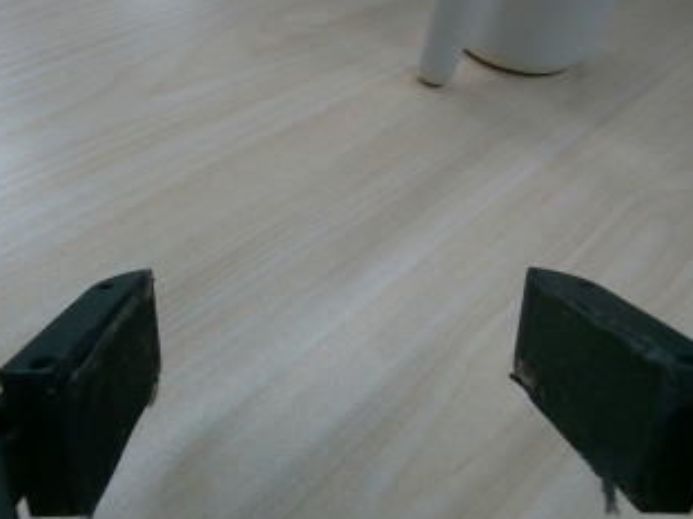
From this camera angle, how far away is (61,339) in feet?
0.215

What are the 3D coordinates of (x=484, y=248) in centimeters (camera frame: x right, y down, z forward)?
(4.8, -0.4, 17.4)

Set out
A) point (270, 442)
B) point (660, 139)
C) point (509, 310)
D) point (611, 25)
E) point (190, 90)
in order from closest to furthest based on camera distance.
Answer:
point (270, 442)
point (509, 310)
point (190, 90)
point (660, 139)
point (611, 25)

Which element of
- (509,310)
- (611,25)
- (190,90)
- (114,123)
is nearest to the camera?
(509,310)

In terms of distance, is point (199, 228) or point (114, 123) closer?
point (199, 228)

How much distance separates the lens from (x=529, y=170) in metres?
0.204

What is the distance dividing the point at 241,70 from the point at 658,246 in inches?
7.33

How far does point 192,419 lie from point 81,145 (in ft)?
0.392

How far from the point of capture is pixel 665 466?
2.68 inches

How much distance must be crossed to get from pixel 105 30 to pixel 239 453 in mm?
218

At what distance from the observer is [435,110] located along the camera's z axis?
222 millimetres

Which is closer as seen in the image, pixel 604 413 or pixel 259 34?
pixel 604 413

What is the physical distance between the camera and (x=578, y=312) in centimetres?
7.7

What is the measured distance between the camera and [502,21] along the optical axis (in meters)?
0.229

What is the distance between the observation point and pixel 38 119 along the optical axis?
0.183 metres

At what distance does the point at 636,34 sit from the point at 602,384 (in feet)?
0.977

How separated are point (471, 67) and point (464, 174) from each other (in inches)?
3.25

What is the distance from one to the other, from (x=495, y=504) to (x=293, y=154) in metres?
0.136

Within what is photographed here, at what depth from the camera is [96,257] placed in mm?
147

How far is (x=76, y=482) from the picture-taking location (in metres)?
0.061

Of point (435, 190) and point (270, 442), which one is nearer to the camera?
point (270, 442)

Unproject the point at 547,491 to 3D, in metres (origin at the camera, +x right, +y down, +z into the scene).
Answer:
(0.050, 0.058, 0.126)

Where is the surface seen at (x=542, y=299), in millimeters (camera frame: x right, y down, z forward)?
(33, 7, 85)
